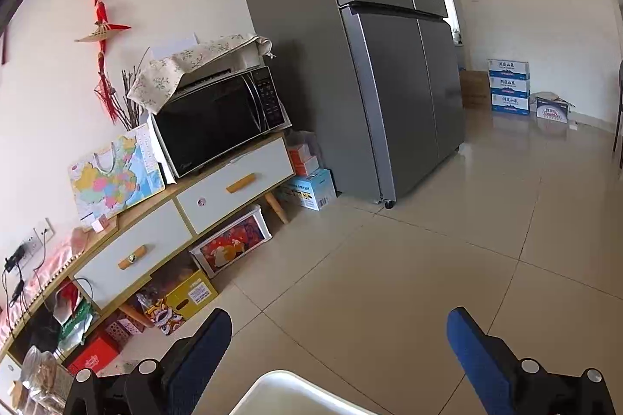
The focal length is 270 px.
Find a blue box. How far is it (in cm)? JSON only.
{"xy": [313, 190], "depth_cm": 117.5}
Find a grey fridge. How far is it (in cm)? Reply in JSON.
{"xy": [363, 66], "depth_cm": 75.9}
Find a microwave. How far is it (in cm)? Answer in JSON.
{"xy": [214, 114], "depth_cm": 74.6}
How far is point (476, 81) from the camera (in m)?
2.078
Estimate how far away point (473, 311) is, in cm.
63.0
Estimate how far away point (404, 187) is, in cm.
106.9
